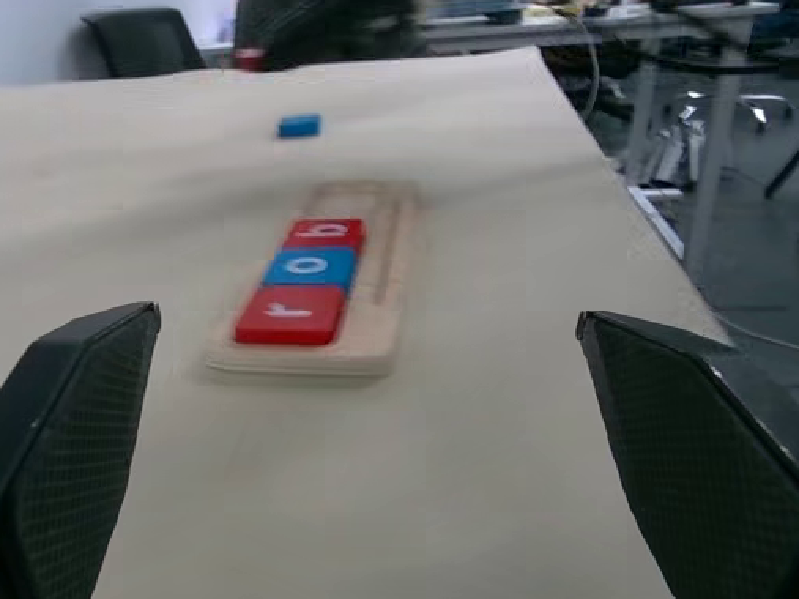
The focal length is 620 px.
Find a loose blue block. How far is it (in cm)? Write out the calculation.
Pixel: (300, 123)
Edges: (276, 129), (321, 124)
Span in pixels = sqrt((321 - 276)**2 + (129 - 124)**2) = 45 px
True span ~ 3.0 cm
Depth = focal length * true span / span in pixels = 620 * 3.0 / 45 = 41.3 cm
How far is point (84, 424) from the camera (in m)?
0.068
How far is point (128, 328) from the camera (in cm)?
8.4
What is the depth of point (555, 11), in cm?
117.1
